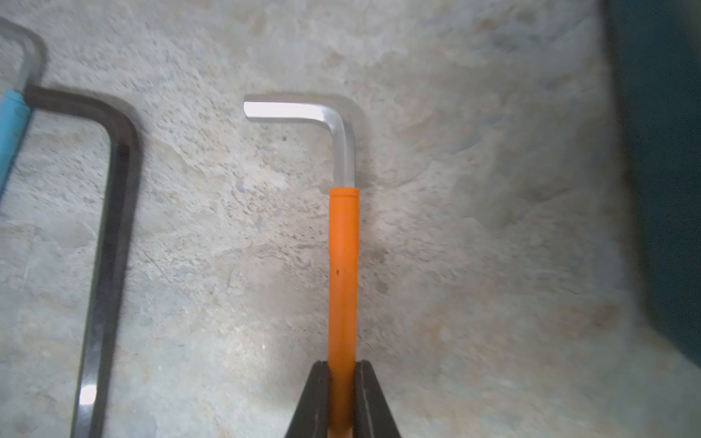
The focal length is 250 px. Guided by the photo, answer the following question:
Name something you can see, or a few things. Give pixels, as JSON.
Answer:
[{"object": "blurred storage box", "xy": [667, 152]}]

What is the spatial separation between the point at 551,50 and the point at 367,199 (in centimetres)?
9.9

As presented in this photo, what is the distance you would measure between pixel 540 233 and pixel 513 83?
0.062m

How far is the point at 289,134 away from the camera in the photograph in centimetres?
10.6

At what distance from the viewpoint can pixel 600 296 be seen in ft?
0.358

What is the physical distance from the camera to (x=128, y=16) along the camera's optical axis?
0.340ft

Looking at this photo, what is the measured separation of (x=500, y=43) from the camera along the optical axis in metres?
0.105

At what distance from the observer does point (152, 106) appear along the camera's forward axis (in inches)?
4.13

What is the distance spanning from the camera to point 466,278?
10.8 cm

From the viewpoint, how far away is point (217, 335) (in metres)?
0.108

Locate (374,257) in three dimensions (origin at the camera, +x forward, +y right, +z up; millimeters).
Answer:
(108, 14, -12)

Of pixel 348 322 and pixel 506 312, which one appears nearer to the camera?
pixel 348 322

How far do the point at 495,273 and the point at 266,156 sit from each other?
0.111 meters

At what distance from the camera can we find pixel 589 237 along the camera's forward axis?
108 millimetres

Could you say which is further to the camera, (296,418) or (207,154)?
(207,154)

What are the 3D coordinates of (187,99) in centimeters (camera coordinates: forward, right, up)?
(10.5, -6.6, 5.1)

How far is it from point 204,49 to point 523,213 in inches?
6.00
